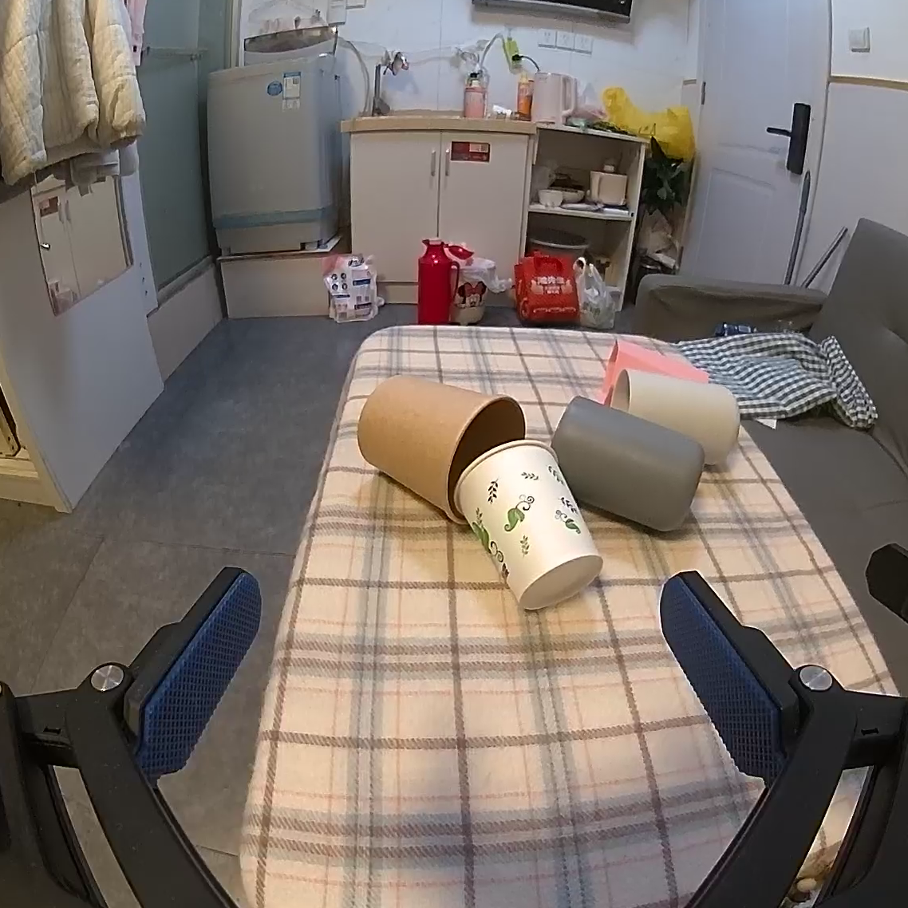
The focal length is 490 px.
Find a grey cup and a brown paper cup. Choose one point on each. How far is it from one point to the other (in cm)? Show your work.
Grey cup: at (625, 466), depth ≈ 30.2 cm
Brown paper cup: at (421, 430), depth ≈ 29.9 cm
Gap in the image plane ≈ 13.2 cm
Depth gap = 30.2 − 29.9 = 0.3 cm
Straight-line distance = √(gap in the image plane² + depth gap²) = √(13.2² + 0.3²) = 13.2 cm
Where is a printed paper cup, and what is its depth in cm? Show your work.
Location: (515, 499)
Edge pixels: (492, 449), (562, 600)
Apparent size = √((562 − 492)² + (600 − 449)²) = 166 px
Actual size ≈ 9.6 cm
Depth = focal length × actual size / apparent size = 490 × 9.6 / 166 = 28.3 cm
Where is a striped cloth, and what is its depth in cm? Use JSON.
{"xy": [470, 758], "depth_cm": 20.0}
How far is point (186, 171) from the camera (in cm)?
144.3
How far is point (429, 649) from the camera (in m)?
0.25
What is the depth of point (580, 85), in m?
1.62
